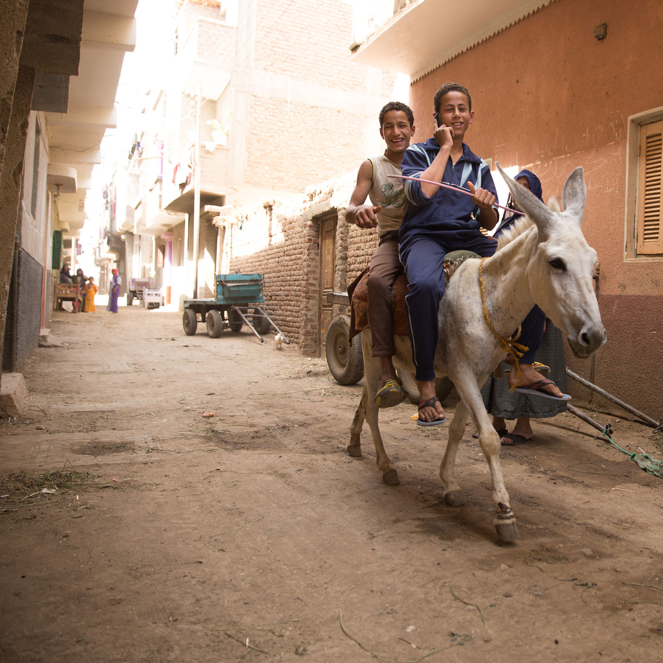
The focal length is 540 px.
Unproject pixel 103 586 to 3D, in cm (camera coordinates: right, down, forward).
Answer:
(-94, 105, 224)

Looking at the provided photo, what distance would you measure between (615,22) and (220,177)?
16.1 metres

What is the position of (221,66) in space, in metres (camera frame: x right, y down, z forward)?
(-4.03, -9.68, 19.84)

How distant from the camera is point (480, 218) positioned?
135 inches

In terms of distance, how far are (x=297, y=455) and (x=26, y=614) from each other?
8.19ft

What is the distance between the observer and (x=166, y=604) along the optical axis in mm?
2125

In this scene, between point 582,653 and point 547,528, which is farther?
point 547,528

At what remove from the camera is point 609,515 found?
10.5 feet

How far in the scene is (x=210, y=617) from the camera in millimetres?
2049

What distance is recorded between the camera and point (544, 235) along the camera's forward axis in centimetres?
254

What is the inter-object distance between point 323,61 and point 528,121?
15772 mm

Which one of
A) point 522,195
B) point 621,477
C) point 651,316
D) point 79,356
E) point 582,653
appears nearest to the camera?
point 582,653

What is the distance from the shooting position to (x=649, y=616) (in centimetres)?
205

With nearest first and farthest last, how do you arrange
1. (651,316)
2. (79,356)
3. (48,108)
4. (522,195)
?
(522,195), (651,316), (48,108), (79,356)

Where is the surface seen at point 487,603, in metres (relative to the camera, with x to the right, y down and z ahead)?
(0.62, 1.08, 2.15)

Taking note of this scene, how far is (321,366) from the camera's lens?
9781 mm

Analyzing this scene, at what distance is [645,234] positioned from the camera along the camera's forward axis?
536cm

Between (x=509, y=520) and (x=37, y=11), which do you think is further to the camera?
(x=37, y=11)

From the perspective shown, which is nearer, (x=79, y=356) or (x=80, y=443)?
(x=80, y=443)

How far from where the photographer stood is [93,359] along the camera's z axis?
9.85 meters

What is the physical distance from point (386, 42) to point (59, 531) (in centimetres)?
860

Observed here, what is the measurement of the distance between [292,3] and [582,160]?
17298 millimetres

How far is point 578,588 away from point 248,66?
20690 millimetres
